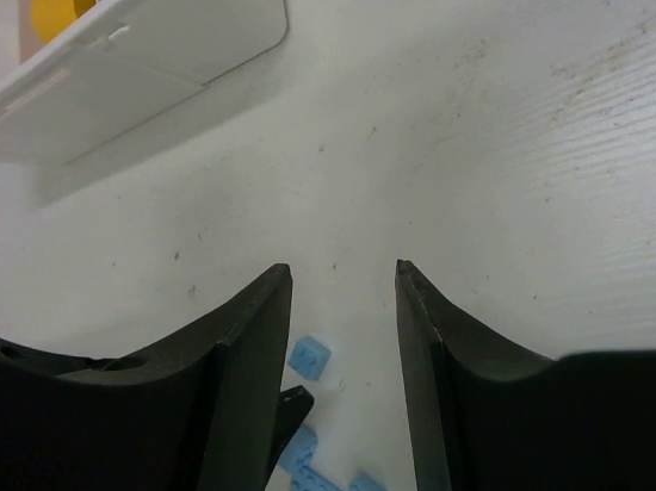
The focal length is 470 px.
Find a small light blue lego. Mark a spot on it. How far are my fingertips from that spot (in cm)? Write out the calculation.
Where the fingertips would meet: pixel (342, 272), depth ~ 14.9 cm
Small light blue lego: pixel (310, 356), depth ~ 24.2 cm
Forward = object depth - fingertip depth = 24.2 - 14.9 = 9.3 cm
Right of the fingertips ~ -2.0 cm
Down from the fingertips ~ 5.5 cm
Distance = sqrt(forward**2 + right**2 + down**2) = sqrt(9.3**2 + (-2.0)**2 + 5.5**2) = 11.0 cm
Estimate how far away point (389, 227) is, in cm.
23.1
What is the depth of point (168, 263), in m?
0.311
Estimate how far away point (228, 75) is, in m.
0.293
